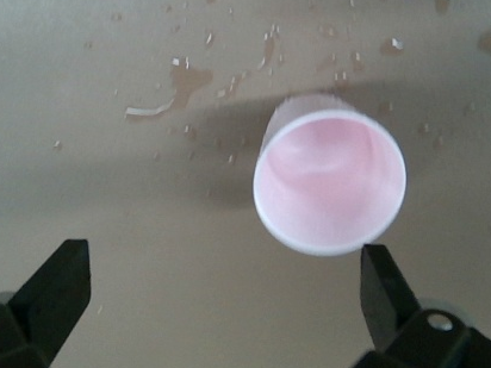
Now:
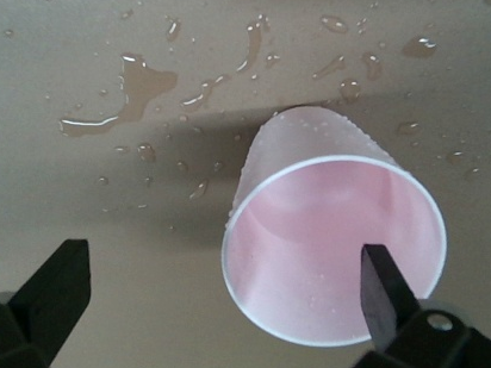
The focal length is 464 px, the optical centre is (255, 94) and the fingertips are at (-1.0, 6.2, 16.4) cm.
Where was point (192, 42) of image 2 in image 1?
[223, 48]
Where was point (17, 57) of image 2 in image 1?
[94, 63]
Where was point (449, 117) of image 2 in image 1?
[418, 99]
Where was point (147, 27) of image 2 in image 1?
[190, 38]
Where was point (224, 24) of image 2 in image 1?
[247, 34]
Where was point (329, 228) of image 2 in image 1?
[329, 182]
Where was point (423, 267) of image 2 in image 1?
[391, 196]
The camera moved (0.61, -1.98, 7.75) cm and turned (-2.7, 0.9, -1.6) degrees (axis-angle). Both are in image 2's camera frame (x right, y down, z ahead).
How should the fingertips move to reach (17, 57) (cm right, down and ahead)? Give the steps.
Match in image 1: (94, 63)
Lens distortion: small
With the camera's turn undone = (94, 63) rotated by (2.7, -0.9, 1.6) degrees = (86, 36)
Shift in x = 86 - 17 = 69 px
Pixels from centre = 86 - 255 = -169 px
Depth = (focal length · move right - pixels from centre · move ahead) / shift = (464 · 0.61 - (-169) · 7.75) / 69 = (283.04 - (-1309.75)) / 69 = 1592.79 / 69 = 23.1 cm
Right of the camera = (x - centre x) · depth / focal length = (17 - 255) · 23.1 / 464 = -11.8 cm
Down from the camera = (y - centre y) · depth / focal length = (57 - 94) · 23.1 / 464 = -1.8 cm
From the fingertips = (right, down, depth) - fingertips = (-11.8, -1.8, 23.1) - (-1.0, 6.2, 16.4) = (-10.8, -8.0, 6.7) cm
Between the fingers? no
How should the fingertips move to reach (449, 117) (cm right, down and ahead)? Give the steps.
Match in image 1: (418, 99)
Lens distortion: small
With the camera's turn undone = (418, 99) rotated by (2.7, -0.9, 1.6) degrees = (410, 82)
Shift in x = 410 - 449 = -39 px
Pixels from centre = 410 - 255 = 155 px
Depth = (focal length · move right - pixels from centre · move ahead) / shift = (464 · 0.61 - 155 · 7.75) / (-39) = (283.04 - 1201.25) / (-39) = -918.21 / (-39) = 23.5 cm
Right of the camera = (x - centre x) · depth / focal length = (449 - 255) · 23.5 / 464 = 9.8 cm
Down from the camera = (y - centre y) · depth / focal length = (117 - 94) · 23.5 / 464 = 1.2 cm
From the fingertips = (right, down, depth) - fingertips = (9.8, 1.2, 23.5) - (-1.0, 6.2, 16.4) = (10.8, -5.0, 7.1) cm
Between the fingers? no
